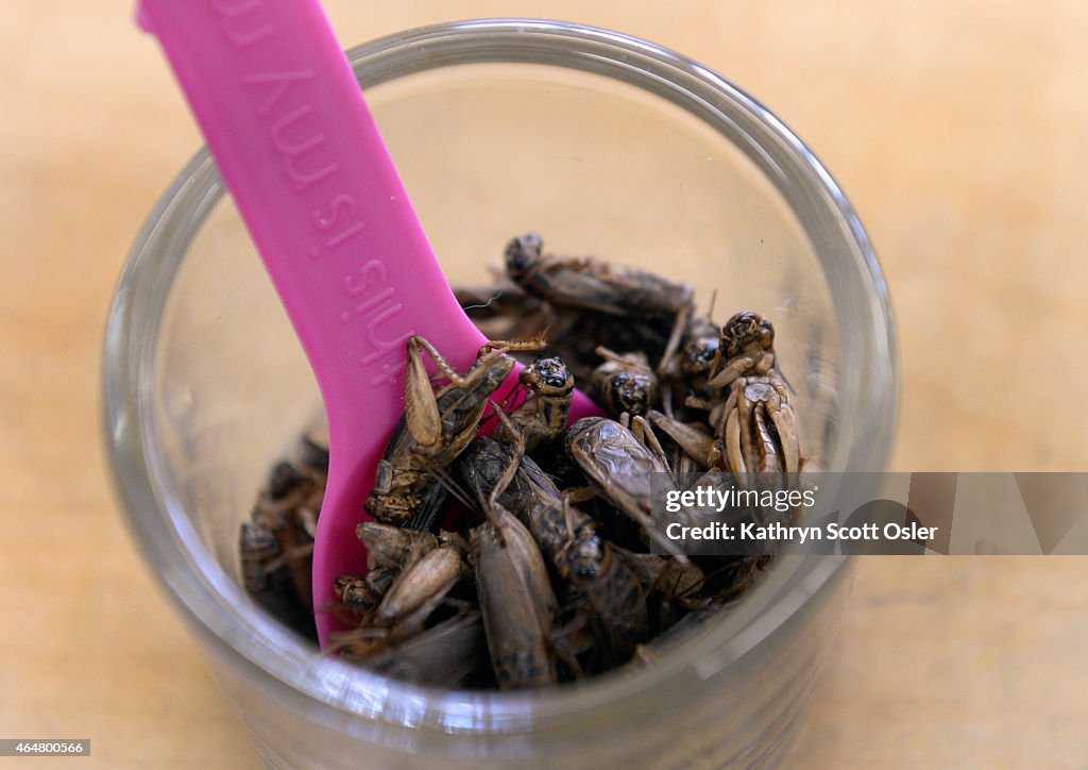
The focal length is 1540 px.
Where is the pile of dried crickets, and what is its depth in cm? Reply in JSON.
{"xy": [538, 484], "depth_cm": 13.9}
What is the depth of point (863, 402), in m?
0.126
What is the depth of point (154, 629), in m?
0.170
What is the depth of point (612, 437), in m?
0.139
